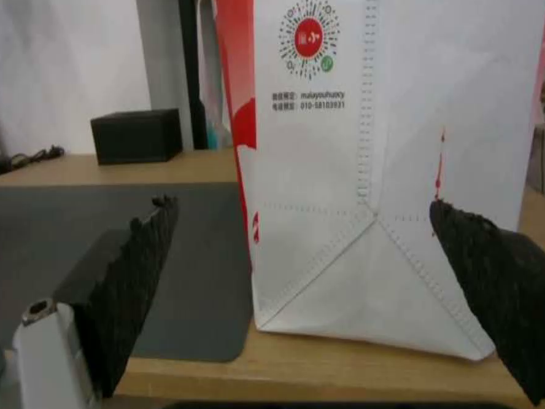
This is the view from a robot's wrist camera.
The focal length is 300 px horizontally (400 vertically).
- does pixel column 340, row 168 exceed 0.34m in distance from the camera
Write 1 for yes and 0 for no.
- 0
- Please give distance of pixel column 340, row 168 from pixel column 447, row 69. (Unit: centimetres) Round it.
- about 8cm
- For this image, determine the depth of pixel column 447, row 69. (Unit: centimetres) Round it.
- about 19cm
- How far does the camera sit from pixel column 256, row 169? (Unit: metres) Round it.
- about 0.25m
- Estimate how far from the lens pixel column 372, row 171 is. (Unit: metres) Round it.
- about 0.22m
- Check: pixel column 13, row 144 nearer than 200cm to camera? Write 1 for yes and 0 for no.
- 1
